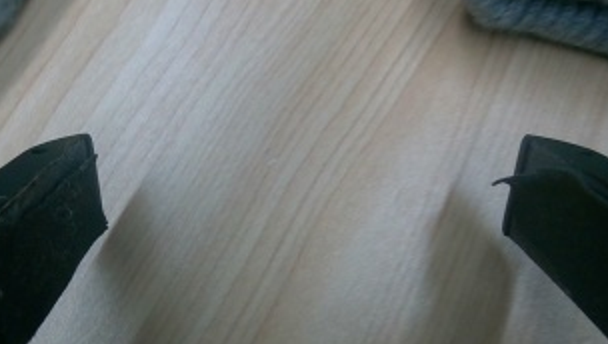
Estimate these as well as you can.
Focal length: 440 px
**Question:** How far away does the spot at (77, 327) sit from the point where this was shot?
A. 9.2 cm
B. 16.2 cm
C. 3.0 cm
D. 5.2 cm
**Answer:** A

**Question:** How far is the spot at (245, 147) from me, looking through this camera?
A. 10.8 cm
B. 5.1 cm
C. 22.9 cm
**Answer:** A

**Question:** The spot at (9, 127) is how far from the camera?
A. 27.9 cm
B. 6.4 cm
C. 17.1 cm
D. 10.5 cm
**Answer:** D

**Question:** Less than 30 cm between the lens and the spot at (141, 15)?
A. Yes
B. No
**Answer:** A

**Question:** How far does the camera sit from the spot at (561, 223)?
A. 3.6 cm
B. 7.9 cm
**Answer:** B

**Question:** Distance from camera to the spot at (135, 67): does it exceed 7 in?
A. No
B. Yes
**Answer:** A

